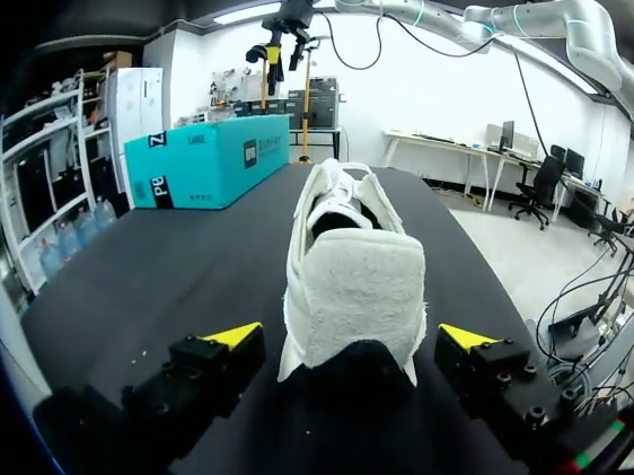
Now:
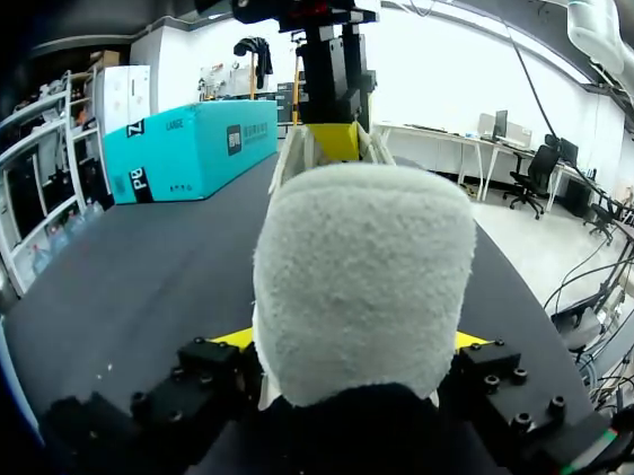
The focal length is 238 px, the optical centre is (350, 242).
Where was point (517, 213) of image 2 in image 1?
[522, 224]
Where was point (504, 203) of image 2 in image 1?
[510, 214]
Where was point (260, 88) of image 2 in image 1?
[271, 95]
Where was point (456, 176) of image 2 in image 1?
[463, 186]
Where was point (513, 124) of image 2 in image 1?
[520, 135]
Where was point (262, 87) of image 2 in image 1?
[273, 94]
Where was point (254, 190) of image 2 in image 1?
[268, 200]
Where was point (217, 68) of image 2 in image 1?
[228, 73]
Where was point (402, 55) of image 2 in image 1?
[411, 65]
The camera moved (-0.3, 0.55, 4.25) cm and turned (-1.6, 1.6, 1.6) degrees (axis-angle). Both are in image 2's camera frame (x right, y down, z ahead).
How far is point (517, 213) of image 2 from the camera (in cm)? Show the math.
Same point in image 1: (522, 224)
Lens distortion: too large to triangulate
Depth: about 243.8 cm
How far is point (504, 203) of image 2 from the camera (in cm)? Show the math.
Same point in image 1: (510, 214)
Lens distortion: too large to triangulate
Depth: about 269.1 cm
